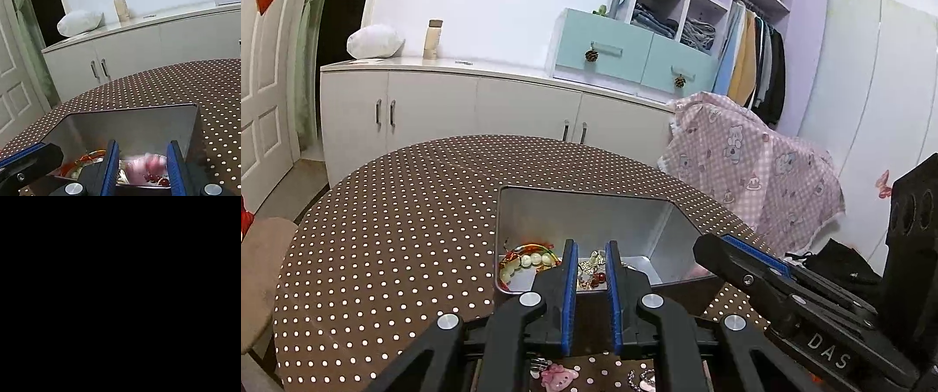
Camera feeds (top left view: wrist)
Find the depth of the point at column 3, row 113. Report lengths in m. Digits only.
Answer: 1.842
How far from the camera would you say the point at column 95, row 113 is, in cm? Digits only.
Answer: 22.7
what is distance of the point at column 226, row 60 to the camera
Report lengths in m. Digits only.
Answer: 0.419
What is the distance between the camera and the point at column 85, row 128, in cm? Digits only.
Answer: 24.2
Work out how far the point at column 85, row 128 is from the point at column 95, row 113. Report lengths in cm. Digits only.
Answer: 2.7
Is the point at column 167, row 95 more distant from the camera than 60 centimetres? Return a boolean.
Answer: False
